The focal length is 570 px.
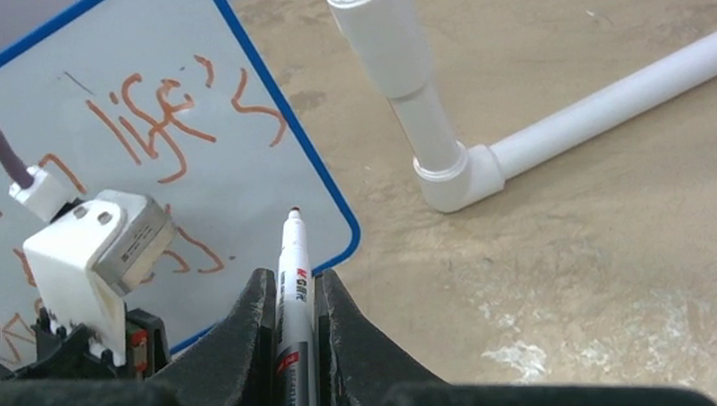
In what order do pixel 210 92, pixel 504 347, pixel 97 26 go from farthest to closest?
pixel 504 347 → pixel 210 92 → pixel 97 26

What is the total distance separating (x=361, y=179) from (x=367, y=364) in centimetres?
34.2

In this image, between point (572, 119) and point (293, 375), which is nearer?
point (293, 375)

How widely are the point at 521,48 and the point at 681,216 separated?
18.2cm

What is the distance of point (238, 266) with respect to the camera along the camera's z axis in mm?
357

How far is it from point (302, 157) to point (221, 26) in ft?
0.28

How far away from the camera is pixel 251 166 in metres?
0.33

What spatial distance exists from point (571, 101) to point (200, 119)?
0.852 feet

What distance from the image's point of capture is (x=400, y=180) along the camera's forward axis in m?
0.42

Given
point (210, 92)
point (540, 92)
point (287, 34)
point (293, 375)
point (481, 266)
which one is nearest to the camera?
point (293, 375)

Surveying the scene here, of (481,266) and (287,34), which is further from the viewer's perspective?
(287,34)

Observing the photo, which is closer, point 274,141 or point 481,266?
point 274,141

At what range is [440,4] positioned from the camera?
1.716ft

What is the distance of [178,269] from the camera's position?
34.6cm

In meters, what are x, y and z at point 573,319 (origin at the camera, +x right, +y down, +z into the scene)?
(0.120, 0.065, 0.328)

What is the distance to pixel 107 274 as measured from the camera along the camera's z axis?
0.23m

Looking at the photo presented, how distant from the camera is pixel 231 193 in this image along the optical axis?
13.09 inches

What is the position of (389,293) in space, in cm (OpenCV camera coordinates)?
(2.0, 5.9, 37.4)

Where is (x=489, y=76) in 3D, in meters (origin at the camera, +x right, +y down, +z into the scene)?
(0.099, -0.098, 0.453)

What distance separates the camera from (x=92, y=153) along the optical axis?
0.30 metres

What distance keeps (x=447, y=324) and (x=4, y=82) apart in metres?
0.28

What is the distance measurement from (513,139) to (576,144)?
41 mm

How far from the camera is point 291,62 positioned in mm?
547
